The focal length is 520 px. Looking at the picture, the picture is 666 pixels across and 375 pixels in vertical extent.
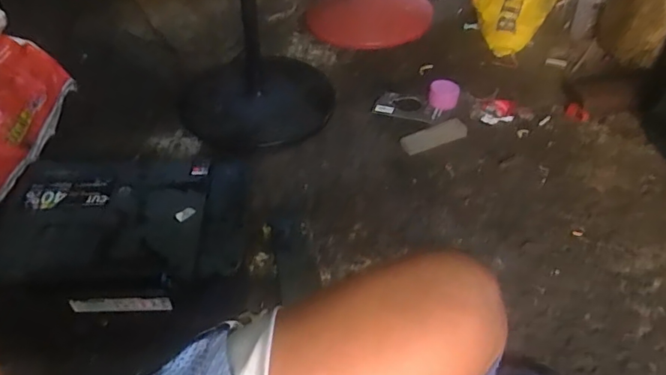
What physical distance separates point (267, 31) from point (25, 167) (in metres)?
0.819

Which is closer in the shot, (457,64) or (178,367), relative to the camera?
(178,367)

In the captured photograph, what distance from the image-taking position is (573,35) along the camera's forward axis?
151.3cm

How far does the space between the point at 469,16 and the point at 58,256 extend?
1246mm

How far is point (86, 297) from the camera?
84.5 cm

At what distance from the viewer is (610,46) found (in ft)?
4.628

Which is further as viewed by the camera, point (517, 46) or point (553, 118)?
point (517, 46)

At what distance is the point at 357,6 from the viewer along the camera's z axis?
154.0 cm

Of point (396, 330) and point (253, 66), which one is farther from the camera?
point (253, 66)

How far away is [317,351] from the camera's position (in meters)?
0.332

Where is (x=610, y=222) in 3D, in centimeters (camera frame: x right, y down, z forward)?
(55.3, 6.9, 104.4)

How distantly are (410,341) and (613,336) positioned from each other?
0.695 m

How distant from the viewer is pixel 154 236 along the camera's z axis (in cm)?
83.9

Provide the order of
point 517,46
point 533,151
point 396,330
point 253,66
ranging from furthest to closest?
point 517,46
point 253,66
point 533,151
point 396,330

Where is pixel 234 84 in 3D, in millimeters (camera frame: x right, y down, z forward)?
(-244, -255, 1296)

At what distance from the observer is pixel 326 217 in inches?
42.54

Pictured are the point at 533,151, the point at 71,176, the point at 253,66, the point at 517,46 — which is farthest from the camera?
the point at 517,46

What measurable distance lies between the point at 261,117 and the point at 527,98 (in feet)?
2.189

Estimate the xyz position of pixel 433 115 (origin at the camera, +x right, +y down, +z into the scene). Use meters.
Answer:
(0.245, -0.177, 1.282)

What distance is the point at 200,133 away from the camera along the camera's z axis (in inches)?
48.81

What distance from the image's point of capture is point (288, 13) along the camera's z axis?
1.643 metres

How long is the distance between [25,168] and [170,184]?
309 millimetres

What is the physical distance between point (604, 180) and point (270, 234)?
2.325 ft
